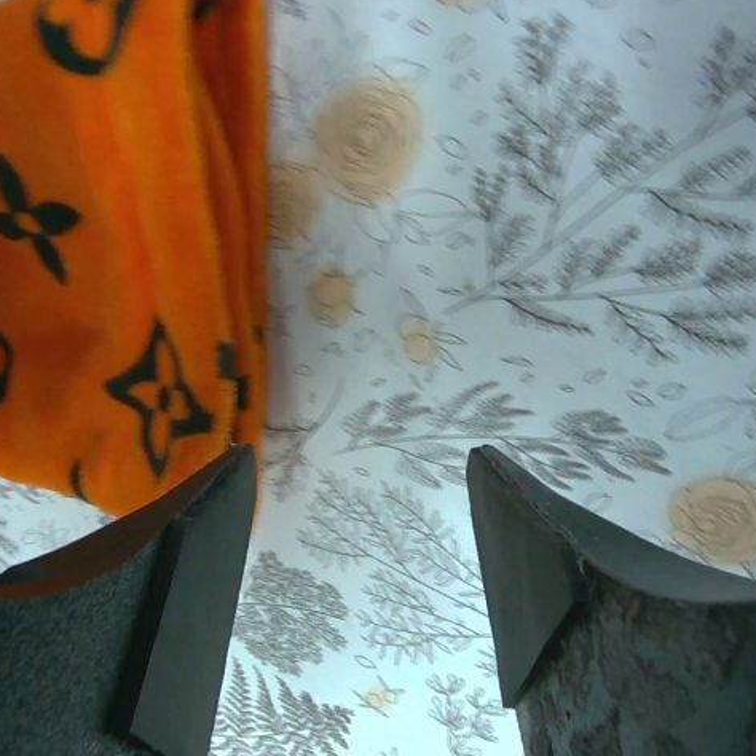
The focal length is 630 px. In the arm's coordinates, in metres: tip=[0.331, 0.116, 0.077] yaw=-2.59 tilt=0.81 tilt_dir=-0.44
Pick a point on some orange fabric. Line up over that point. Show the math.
Orange fabric: pixel (59, 222)
Spot straight below the gripper: (464, 391)
Error right in the image: about -0.151 m
Error up in the image: about 0.056 m
Image right, in the arm's axes = (cos(yaw), sin(yaw)) = (cos(-2.59), sin(-2.59)) = (-0.852, -0.524)
Image up, in the arm's axes = (-sin(yaw), cos(yaw)) = (0.524, -0.852)
Move = error right * image right + error up * image up = -0.151 * (-0.852, -0.524) + 0.056 * (0.524, -0.852) = (0.158, 0.031) m
Target = tip + move = (0.331, 0.116) + (0.158, 0.031) = (0.489, 0.147) m
Distance to move = sqrt(0.158^2 + 0.031^2) = 0.161 m
Lined up already (within 0.02 m)? 0.161 >= 0.02, so no
